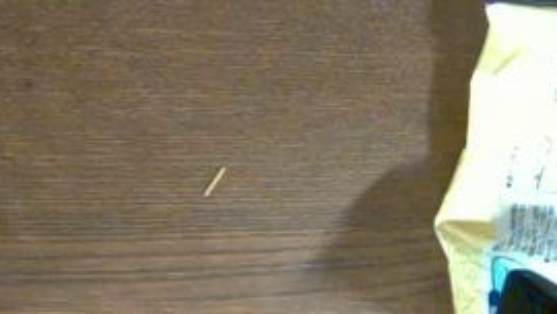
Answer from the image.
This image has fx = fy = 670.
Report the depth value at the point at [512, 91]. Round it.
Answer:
31 cm
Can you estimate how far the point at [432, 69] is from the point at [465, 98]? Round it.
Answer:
2 cm
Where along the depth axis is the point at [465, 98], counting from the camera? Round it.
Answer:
34 cm
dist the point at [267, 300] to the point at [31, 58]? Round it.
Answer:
16 cm
